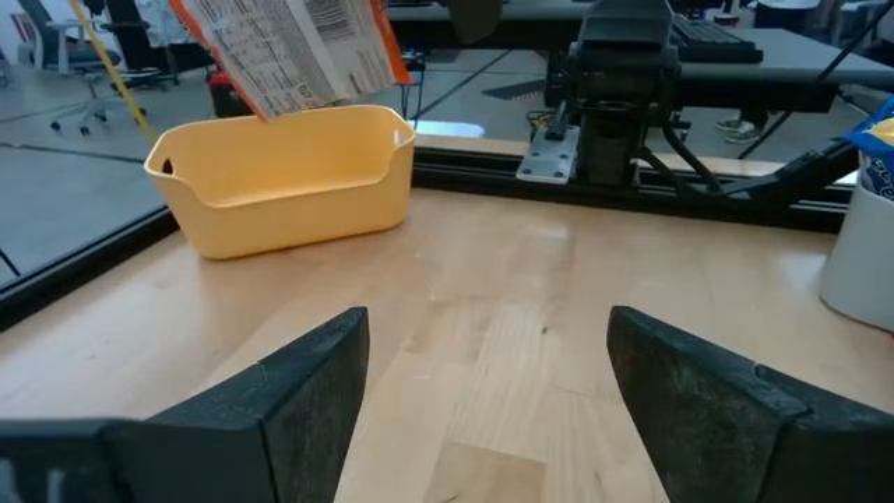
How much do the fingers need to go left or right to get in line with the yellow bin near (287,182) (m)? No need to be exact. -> left by 0.17 m
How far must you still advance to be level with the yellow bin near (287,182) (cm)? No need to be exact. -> around 35 cm
